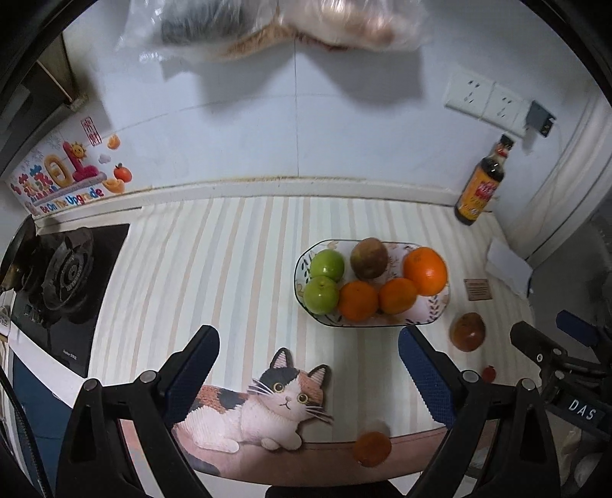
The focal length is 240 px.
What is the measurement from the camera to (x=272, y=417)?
290 mm

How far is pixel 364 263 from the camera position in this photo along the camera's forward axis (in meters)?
0.360

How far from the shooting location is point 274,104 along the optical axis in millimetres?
334

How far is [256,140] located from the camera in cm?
39.7

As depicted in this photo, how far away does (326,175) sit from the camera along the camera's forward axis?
0.480 metres

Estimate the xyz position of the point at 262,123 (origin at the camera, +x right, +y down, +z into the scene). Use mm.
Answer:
(-83, -246, 367)

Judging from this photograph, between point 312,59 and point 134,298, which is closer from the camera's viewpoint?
point 312,59

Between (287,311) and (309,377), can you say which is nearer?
(309,377)

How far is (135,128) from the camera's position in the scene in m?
0.326

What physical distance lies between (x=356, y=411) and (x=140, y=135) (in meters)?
0.645

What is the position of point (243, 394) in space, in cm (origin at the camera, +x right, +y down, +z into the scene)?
(-9.9, 20.4, 30.7)

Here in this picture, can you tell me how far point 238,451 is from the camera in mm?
257

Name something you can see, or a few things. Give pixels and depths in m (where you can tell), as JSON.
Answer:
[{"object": "striped countertop", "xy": [214, 268], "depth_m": 0.418}, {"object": "white wall sockets", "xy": [484, 98]}, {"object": "dark sauce bottle", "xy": [480, 184], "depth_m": 0.382}]

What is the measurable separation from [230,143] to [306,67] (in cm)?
20.7

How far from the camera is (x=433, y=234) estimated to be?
0.463 meters

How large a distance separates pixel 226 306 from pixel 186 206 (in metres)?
0.286

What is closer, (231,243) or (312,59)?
(312,59)

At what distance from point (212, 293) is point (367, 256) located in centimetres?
27.2
